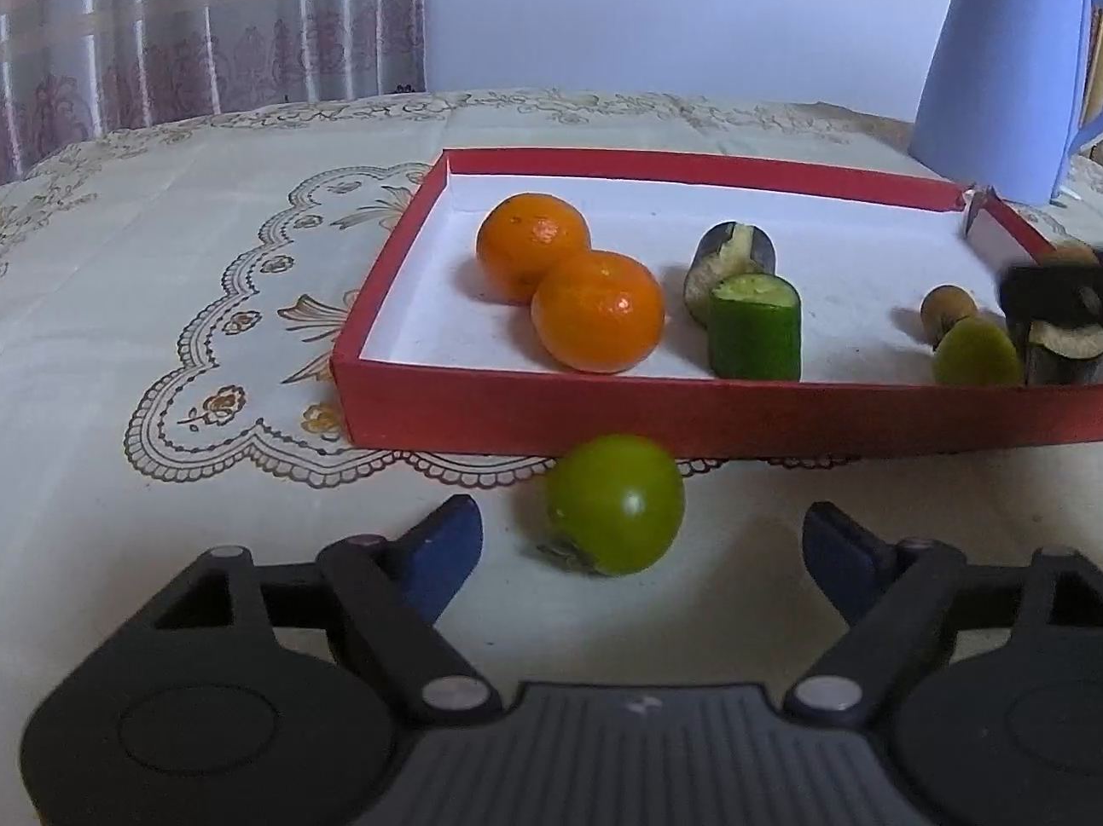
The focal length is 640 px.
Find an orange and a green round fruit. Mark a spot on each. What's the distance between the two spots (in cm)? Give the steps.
Orange: pixel (597, 307), depth: about 20.4 cm
Green round fruit: pixel (616, 492), depth: about 14.5 cm
Gap across the image: about 4.8 cm
Depth gap = 20.4 - 14.5 = 5.9 cm
Total distance = sqrt(gap across the image^2 + depth gap^2) = sqrt(4.8^2 + 5.9^2) = 7.6 cm
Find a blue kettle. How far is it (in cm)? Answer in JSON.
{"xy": [1000, 111], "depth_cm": 45.5}
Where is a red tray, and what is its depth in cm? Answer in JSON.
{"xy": [426, 384], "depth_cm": 16.6}
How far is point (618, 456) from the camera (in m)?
0.150
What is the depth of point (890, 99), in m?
1.039
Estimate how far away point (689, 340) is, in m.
0.242
